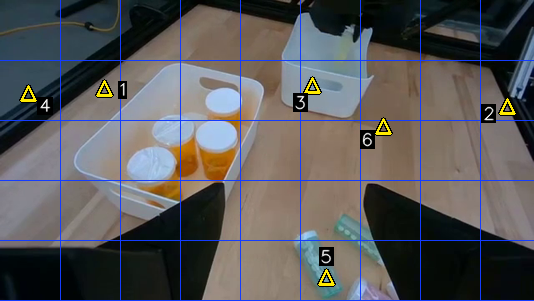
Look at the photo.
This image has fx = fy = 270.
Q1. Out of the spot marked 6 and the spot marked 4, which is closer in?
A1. The spot marked 6, by the look of it.

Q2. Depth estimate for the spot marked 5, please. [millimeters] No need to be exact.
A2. 270 millimetres.

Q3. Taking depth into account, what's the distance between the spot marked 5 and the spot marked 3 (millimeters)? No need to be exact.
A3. roughly 280 millimetres

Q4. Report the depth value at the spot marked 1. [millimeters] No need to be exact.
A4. Estimated at 450 millimetres.

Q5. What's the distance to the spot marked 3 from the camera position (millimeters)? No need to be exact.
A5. About 426 millimetres from the camera.

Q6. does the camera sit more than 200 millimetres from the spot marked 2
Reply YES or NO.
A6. YES

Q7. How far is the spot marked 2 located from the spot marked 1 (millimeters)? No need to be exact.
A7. About 747 millimetres apart.

